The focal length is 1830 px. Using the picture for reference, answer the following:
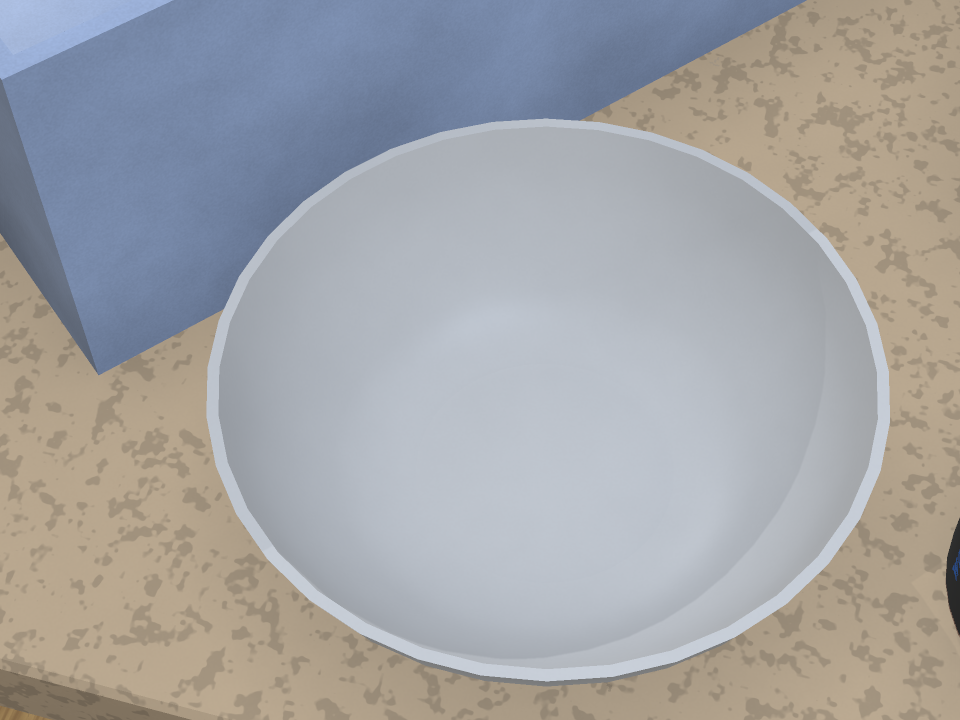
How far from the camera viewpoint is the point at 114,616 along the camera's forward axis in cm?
47.8

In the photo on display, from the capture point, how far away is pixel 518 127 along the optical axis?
1.663 feet

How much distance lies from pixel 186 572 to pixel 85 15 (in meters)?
0.21

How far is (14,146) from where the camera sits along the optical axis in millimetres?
455

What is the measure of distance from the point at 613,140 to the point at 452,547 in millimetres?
121

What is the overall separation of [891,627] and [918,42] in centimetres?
21.5

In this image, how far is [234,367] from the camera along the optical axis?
18.46 inches

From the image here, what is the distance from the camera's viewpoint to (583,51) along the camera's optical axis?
55.3 cm

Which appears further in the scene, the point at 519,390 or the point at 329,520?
the point at 519,390

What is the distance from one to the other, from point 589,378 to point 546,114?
0.314 feet

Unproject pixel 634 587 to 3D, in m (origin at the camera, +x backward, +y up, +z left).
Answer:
(-0.474, -0.059, -0.040)

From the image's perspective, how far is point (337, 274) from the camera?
50.4 cm

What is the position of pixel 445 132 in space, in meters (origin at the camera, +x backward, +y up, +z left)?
(-0.506, 0.063, 0.010)

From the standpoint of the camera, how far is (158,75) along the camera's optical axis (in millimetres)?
454

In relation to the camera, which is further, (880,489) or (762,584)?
(880,489)

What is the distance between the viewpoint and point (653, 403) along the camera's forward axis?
509 mm

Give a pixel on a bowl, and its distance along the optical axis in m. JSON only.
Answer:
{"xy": [548, 401], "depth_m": 0.510}

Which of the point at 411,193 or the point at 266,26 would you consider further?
the point at 411,193
